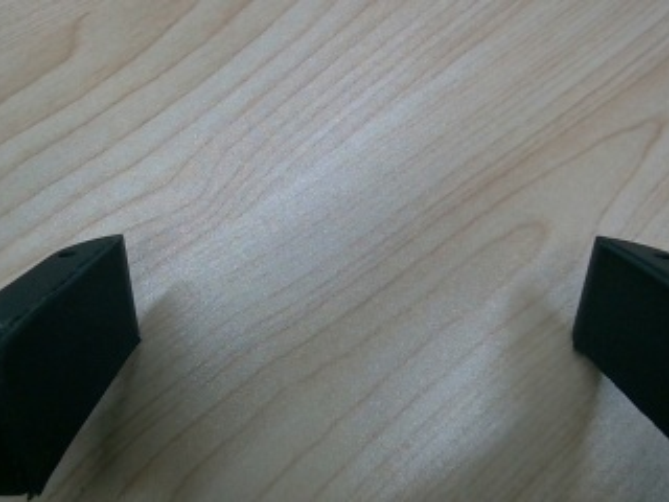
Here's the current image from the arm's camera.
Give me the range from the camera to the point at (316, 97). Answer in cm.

12.4

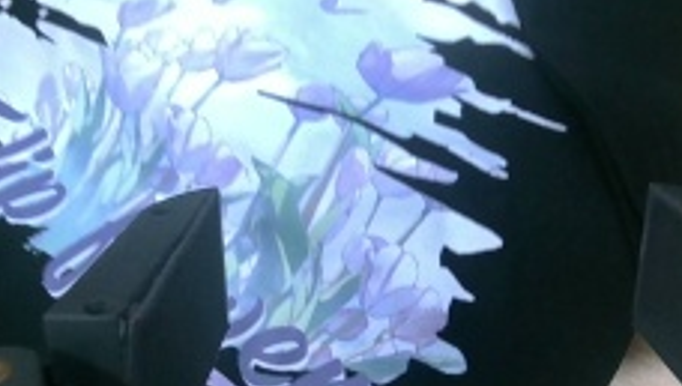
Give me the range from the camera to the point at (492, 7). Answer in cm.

23.9

